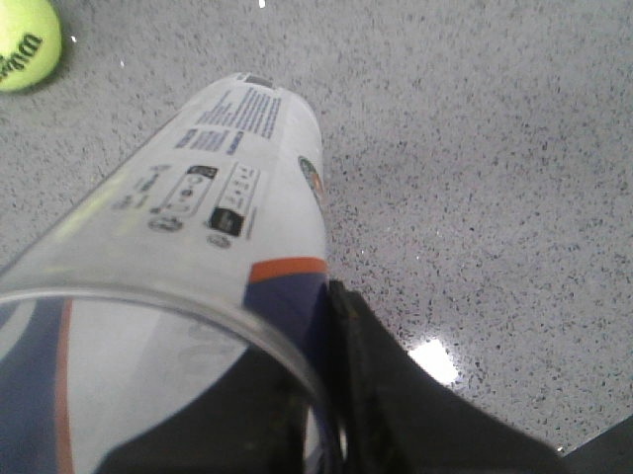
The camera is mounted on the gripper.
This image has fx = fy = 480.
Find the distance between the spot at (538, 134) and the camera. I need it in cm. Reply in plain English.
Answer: The z-distance from the camera to the spot at (538, 134) is 31.1 centimetres.
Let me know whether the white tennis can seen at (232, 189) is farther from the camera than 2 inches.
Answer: yes
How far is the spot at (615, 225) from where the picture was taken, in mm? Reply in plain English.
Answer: From the lens, the spot at (615, 225) is about 297 millimetres away.
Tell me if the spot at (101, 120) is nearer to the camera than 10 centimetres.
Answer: no
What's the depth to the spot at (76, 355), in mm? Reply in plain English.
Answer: The camera is separated from the spot at (76, 355) by 133 millimetres.
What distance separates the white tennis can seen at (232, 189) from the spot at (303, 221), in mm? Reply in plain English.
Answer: Going straight from the white tennis can seen at (232, 189) to the spot at (303, 221) covers 21 millimetres.
